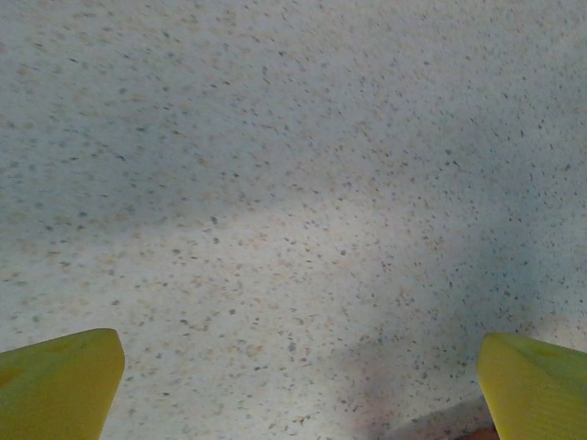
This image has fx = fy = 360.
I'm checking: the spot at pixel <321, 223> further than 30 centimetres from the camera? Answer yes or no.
no
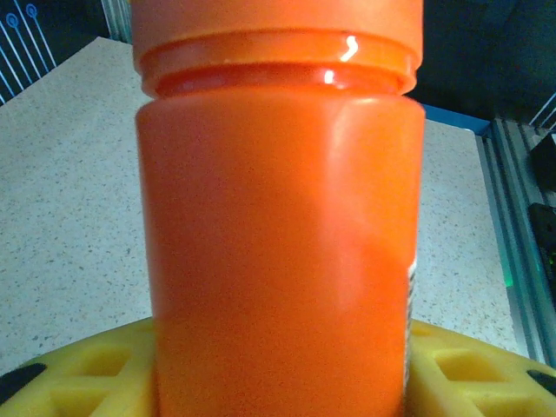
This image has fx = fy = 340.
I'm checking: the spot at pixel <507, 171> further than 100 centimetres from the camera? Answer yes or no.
no
